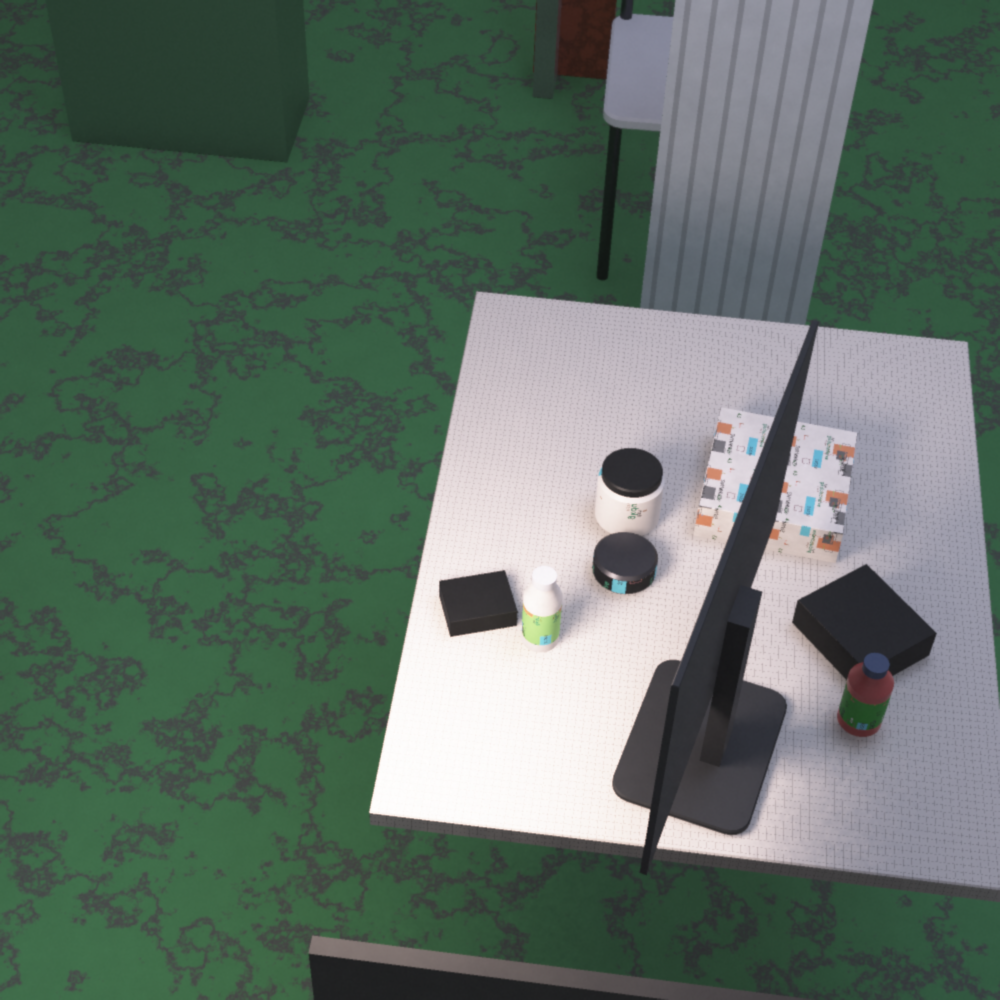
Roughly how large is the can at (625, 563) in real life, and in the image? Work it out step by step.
Real size ≈ 8.4 cm
Edges: (593, 563), (657, 563)
Apparent size = 657 − 593 = 64 px
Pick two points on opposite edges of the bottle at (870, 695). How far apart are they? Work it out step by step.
Real size ≈ 5.3 cm
Edges: (845, 688), (888, 701)
Apparent size = √((888 − 845)² + (701 − 688)²) = 45 px
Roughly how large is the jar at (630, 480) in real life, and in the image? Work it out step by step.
Real size ≈ 11.2 cm
Edges: (626, 531), (634, 448)
Apparent size = √((634 − 626)² + (531 − 448)²) = 83 px
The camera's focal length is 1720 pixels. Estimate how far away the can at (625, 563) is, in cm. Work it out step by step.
Distance = focal length × real size / apparent size = 1720 × 8.4 / 64 = 225.8 cm
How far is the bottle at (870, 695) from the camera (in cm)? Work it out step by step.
Distance = focal length × real size / apparent size = 1720 × 5.3 / 45 = 202.6 cm
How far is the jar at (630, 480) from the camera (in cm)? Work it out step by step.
Distance = focal length × real size / apparent size = 1720 × 11.2 / 83 = 232.1 cm
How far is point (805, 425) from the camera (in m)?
2.386
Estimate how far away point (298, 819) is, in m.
3.033
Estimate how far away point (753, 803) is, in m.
2.029
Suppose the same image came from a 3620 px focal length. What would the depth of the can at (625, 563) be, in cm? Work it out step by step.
Distance = focal length × real size / apparent size = 3620 × 8.4 / 64 = 475.1 cm
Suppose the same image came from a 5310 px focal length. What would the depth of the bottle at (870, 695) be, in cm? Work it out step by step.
Distance = focal length × real size / apparent size = 5310 × 5.3 / 45 = 625.4 cm
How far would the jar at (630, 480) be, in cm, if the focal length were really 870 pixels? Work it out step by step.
Distance = focal length × real size / apparent size = 870 × 11.2 / 83 = 117.4 cm
